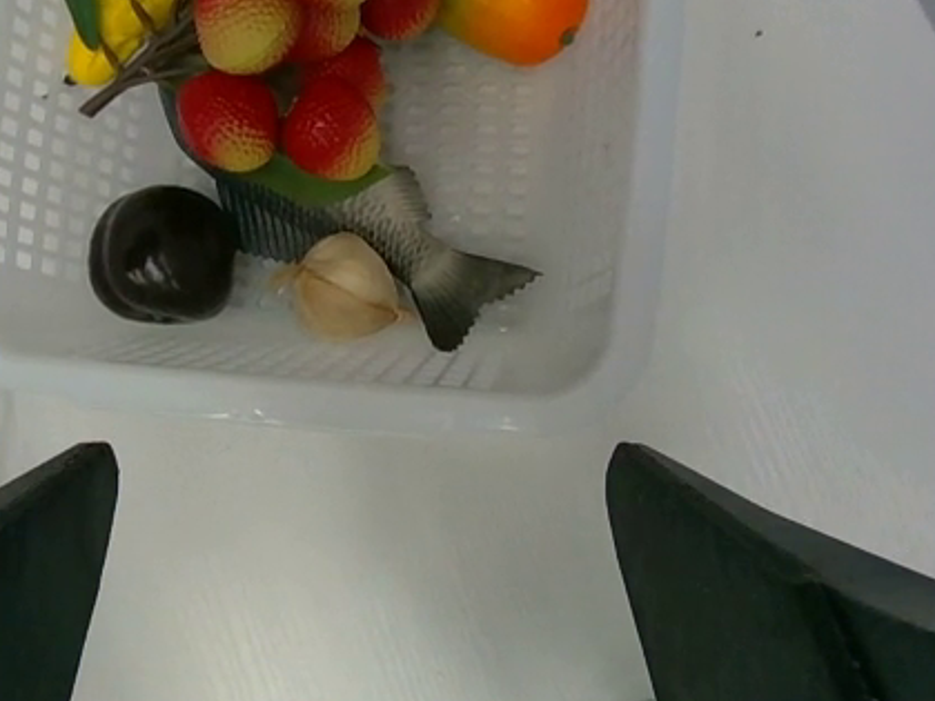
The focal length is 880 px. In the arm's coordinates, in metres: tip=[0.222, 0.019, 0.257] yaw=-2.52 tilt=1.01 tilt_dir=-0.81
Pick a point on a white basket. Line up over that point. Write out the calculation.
White basket: pixel (539, 163)
Spot straight below the gripper: (488, 460)
Error right in the picture ≈ 0.027 m
Error up in the picture ≈ 0.131 m
Picture right, in the arm's axes = (cos(yaw), sin(yaw)) = (cos(-2.52), sin(-2.52)) = (-0.813, -0.582)
Picture up, in the arm's axes = (-sin(yaw), cos(yaw)) = (0.582, -0.813)
Move = error right * picture right + error up * picture up = 0.027 * (-0.813, -0.582) + 0.131 * (0.582, -0.813) = (0.054, -0.122) m
New position = tip + move = (0.222, 0.019) + (0.054, -0.122) = (0.276, -0.103) m
Length of the move = sqrt(0.054^2 + (-0.122)^2) = 0.133 m
Lined up already (within 0.02 m)? 0.133 >= 0.02, so no
